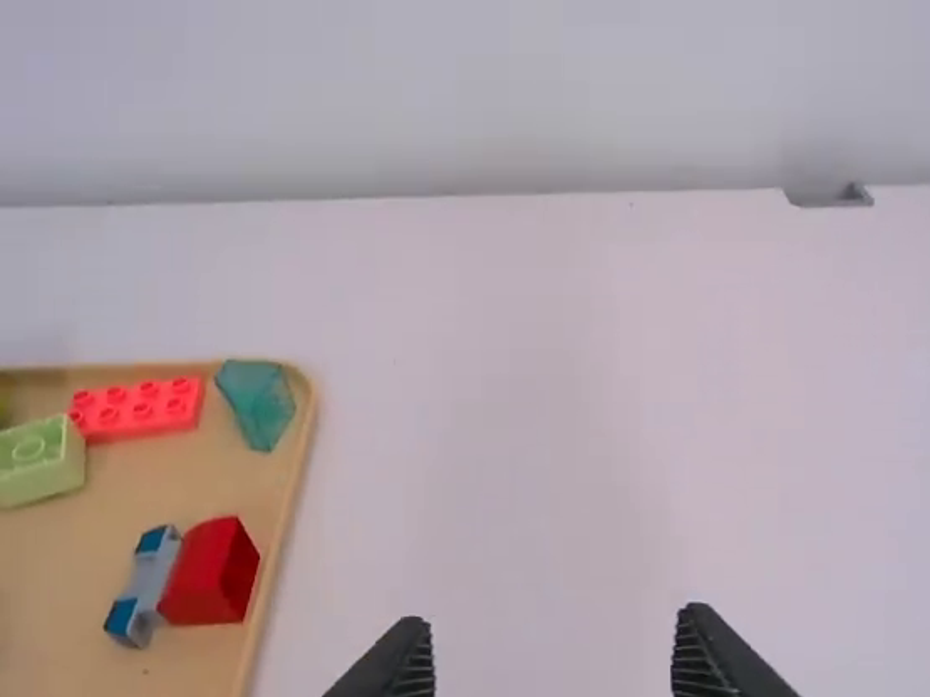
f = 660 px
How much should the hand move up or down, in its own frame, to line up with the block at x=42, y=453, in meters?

down 0.079 m

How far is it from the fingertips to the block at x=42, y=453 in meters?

0.315 m

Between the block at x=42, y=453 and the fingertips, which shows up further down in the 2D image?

the fingertips

